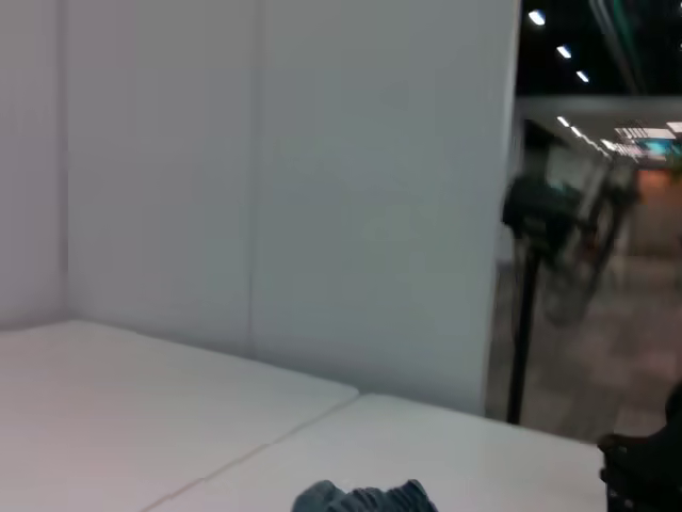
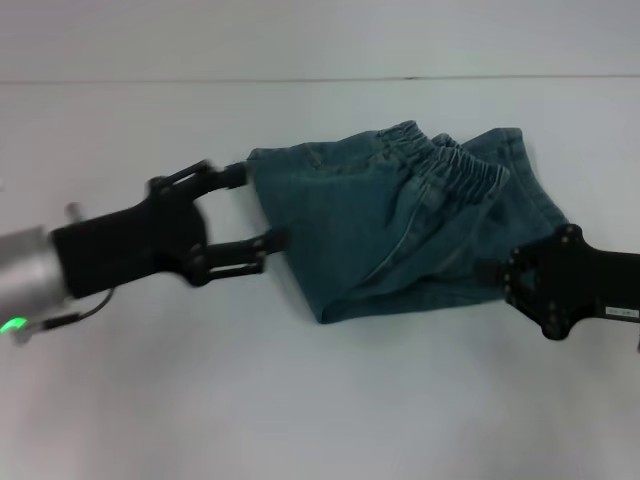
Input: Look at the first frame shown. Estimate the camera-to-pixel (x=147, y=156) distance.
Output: Roughly 42.0 in
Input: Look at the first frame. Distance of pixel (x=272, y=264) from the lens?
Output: Roughly 39.4 in
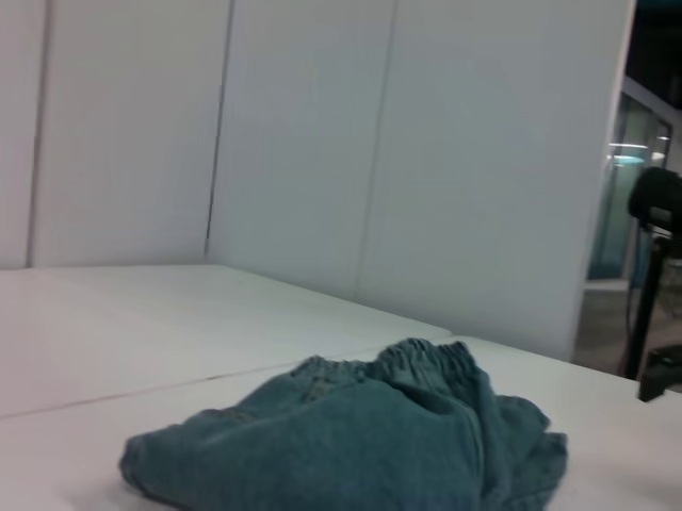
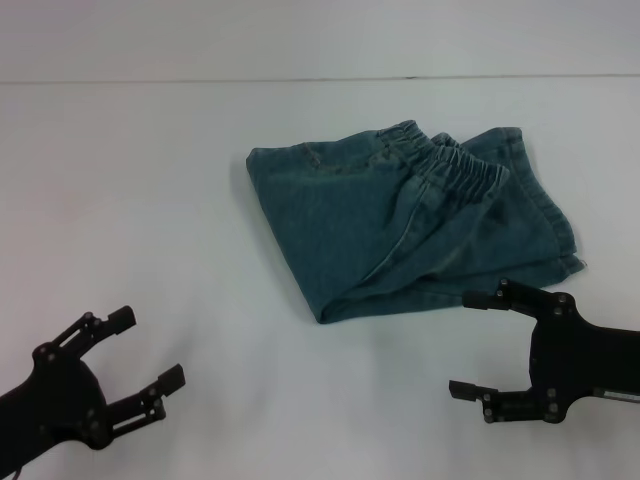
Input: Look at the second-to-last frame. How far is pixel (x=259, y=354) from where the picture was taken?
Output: Roughly 29.2 in
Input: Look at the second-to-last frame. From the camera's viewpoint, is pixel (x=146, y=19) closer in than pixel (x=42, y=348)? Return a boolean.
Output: False
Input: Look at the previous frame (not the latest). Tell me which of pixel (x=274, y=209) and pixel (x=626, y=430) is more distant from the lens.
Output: Pixel (x=274, y=209)
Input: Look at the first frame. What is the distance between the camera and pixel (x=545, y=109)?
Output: Roughly 162.5 in
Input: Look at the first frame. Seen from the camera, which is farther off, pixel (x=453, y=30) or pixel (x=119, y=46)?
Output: Pixel (x=119, y=46)
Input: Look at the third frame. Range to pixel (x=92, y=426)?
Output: Roughly 19.4 in
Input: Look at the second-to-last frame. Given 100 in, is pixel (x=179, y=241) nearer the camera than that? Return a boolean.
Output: True
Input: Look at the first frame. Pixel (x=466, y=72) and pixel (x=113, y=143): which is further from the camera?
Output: Pixel (x=113, y=143)
